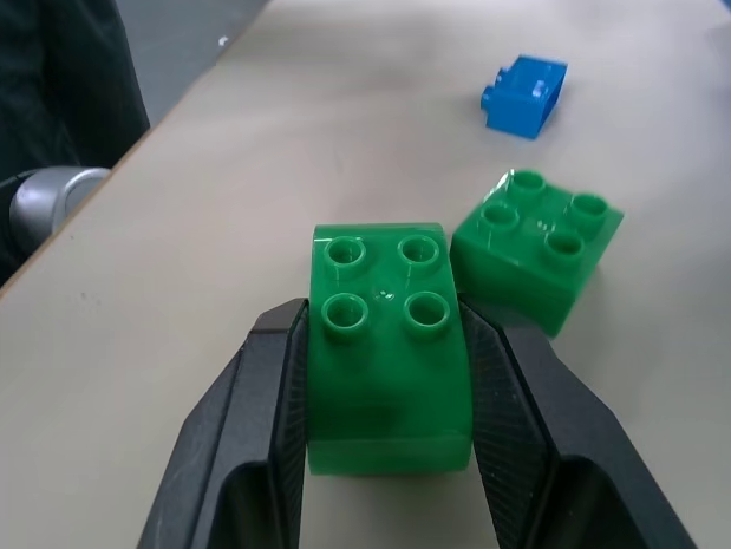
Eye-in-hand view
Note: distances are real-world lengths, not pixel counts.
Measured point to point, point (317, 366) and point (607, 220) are 3in apart.
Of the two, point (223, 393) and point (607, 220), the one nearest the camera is point (223, 393).
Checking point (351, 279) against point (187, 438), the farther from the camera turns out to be point (351, 279).
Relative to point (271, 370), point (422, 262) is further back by 1in.
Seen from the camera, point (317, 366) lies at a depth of 3in.
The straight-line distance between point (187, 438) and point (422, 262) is 2in.
